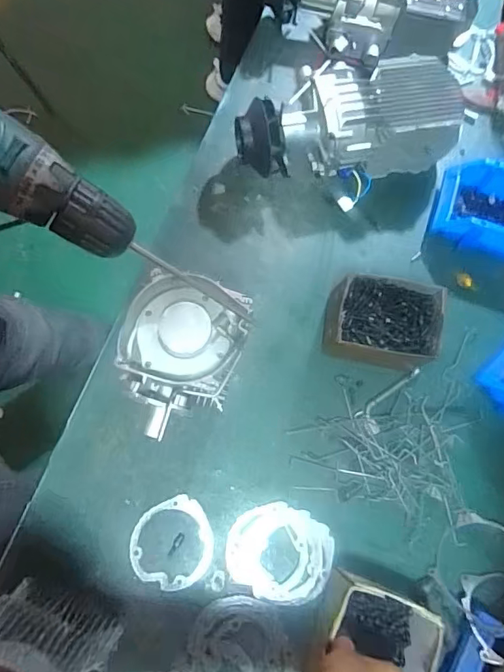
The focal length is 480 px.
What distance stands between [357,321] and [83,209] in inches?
15.81

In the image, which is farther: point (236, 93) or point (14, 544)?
point (236, 93)

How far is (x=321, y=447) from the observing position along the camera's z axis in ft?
2.15

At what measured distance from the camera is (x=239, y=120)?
674mm

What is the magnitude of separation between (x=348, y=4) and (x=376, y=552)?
0.80 metres

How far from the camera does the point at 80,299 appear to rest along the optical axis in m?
1.57

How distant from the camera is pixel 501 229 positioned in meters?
0.68

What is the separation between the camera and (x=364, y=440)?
65.3 centimetres

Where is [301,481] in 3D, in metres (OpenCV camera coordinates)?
(0.065, 0.190, 0.643)

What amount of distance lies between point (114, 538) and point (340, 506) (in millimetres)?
289

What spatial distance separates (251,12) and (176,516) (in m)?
1.27

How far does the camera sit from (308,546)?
0.62 m

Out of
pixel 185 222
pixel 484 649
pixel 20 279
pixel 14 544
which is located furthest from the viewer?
pixel 20 279

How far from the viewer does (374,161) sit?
27.80 inches

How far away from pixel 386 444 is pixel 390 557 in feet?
0.45

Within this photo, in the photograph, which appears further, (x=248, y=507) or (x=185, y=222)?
(x=185, y=222)

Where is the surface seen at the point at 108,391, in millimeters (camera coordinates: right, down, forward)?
(-191, 74, 657)

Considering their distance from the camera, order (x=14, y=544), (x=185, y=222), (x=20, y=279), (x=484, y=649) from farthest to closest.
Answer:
(x=20, y=279) > (x=185, y=222) > (x=14, y=544) > (x=484, y=649)

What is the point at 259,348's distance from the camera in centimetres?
69.6

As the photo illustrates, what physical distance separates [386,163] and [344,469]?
0.45 m

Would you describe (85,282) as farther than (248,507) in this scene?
Yes

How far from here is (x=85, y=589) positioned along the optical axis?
603mm

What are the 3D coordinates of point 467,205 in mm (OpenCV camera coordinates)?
(338, -205, 746)
